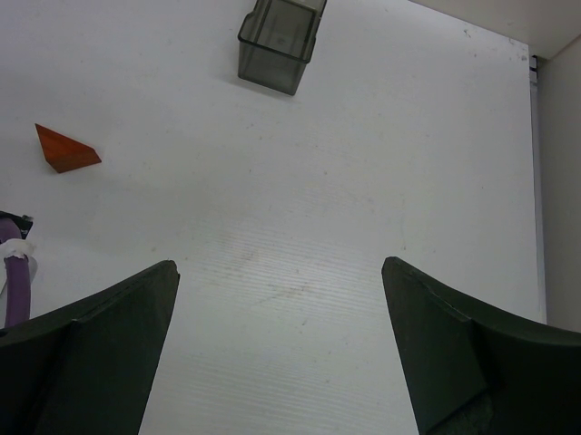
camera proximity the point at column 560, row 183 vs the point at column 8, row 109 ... The point at column 8, row 109
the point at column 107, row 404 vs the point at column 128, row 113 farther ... The point at column 128, row 113
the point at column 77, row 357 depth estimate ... 8.0 cm
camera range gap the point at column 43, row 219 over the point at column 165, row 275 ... 20.2 cm
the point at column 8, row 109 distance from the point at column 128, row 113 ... 11.4 cm
